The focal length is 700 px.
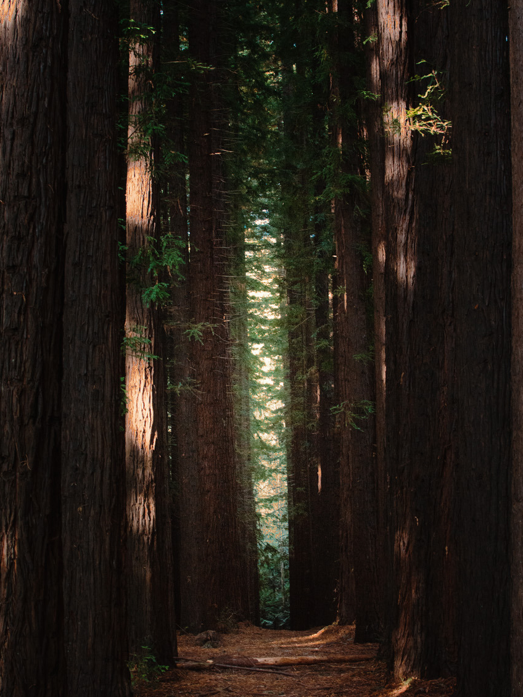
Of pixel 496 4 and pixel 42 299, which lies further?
pixel 496 4

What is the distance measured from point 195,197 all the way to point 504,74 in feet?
30.3

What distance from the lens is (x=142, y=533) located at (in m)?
9.53

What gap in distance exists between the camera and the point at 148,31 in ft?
29.3

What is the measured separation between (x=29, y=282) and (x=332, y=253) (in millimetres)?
12658

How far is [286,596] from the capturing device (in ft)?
99.0

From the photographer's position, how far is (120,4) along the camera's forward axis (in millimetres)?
8422

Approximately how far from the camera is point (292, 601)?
20.9m

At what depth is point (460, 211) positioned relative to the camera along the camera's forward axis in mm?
6295

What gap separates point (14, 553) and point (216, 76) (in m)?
13.1

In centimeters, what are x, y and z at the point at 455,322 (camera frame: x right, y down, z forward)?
(209, -28, 751)

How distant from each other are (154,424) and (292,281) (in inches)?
422

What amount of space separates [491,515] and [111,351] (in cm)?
405

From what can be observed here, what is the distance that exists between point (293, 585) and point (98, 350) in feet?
51.3

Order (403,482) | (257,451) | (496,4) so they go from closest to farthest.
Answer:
(496,4)
(403,482)
(257,451)

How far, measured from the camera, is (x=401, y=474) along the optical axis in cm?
872

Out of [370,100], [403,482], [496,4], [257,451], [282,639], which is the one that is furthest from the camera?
[257,451]

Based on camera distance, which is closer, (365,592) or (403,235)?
(403,235)

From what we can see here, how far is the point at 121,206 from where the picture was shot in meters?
10.6

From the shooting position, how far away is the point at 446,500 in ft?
27.2

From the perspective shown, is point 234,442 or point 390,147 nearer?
point 390,147

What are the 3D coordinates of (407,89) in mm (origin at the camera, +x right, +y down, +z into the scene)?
(2007, -3567, 9628)

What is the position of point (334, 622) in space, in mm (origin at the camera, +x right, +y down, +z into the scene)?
(1837, 6871, 17509)
